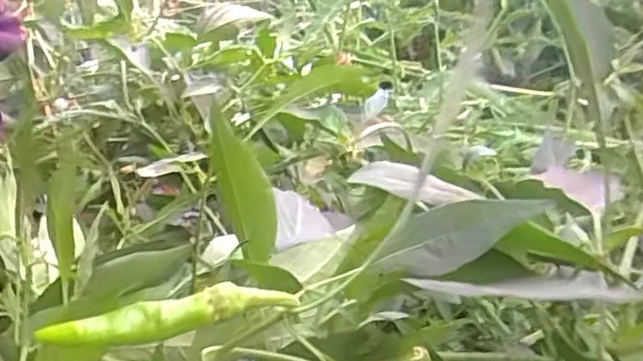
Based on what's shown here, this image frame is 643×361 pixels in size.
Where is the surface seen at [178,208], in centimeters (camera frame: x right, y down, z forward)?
(-8.3, 1.6, 39.5)

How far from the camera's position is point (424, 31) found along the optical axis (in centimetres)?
58.2

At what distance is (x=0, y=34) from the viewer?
12.57 inches

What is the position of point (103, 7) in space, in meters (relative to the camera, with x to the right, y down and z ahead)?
(-0.210, -0.166, 0.648)

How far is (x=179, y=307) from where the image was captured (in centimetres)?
15.2

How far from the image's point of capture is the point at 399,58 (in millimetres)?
609

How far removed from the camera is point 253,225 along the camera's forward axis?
230 millimetres

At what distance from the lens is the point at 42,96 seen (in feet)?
1.632

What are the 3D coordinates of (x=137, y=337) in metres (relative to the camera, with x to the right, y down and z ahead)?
(-0.040, 0.034, 0.147)

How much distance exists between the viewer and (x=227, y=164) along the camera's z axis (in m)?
0.231

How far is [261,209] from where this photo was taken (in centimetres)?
22.7

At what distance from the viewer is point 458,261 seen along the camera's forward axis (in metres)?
0.189
